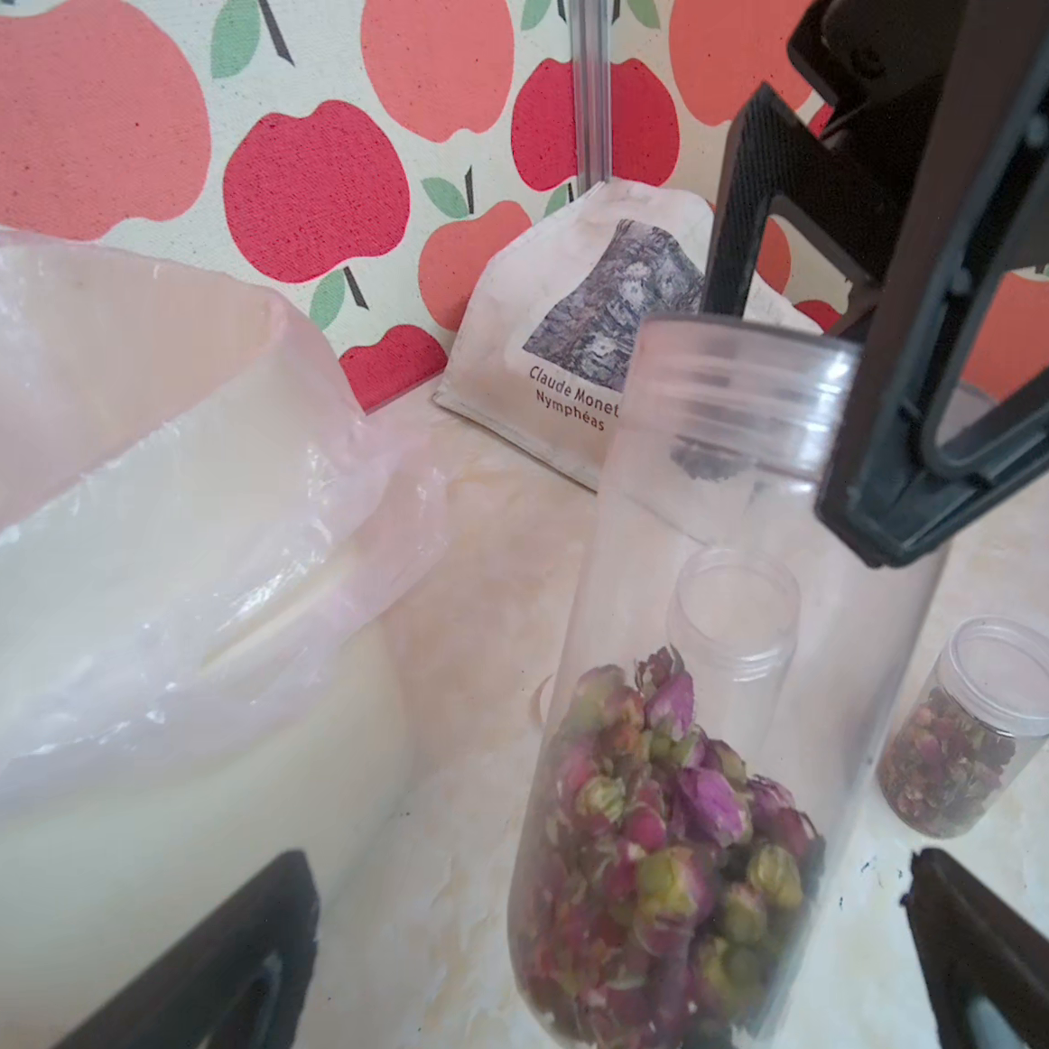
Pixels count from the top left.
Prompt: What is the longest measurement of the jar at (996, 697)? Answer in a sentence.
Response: Tip to tip, the jar at (996, 697) measures about 12.6 centimetres.

